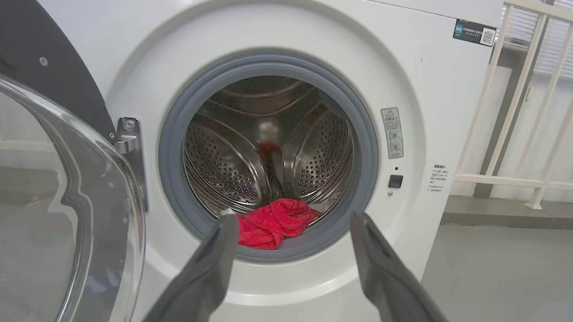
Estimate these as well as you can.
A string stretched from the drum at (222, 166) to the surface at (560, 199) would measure 1918mm.
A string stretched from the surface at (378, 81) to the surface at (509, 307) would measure 869mm.
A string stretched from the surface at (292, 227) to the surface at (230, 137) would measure 339mm.
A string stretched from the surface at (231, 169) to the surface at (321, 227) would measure 365mm.
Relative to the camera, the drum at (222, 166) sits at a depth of 764mm.
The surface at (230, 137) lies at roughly 742mm from the camera.
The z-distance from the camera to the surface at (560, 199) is 1494mm.
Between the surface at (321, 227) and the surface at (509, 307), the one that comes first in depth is the surface at (321, 227).
